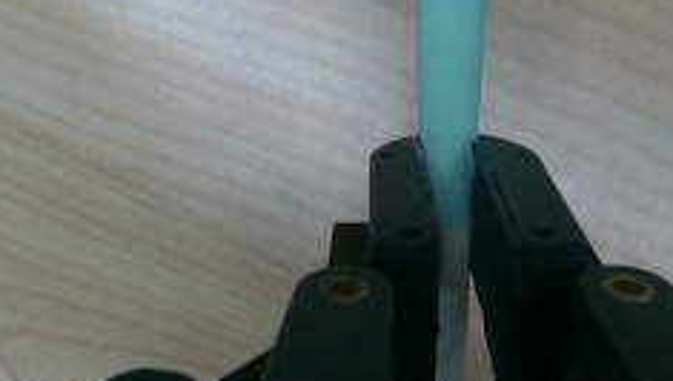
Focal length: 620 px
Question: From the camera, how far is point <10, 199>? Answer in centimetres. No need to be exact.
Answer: 15 centimetres

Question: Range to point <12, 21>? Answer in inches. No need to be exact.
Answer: 6 inches

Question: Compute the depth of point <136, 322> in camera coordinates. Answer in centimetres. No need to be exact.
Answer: 14 centimetres

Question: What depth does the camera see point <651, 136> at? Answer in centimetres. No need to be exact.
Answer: 13 centimetres

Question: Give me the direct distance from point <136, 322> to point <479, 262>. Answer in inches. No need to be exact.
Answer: 3 inches

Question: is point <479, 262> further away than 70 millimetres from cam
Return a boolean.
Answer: true

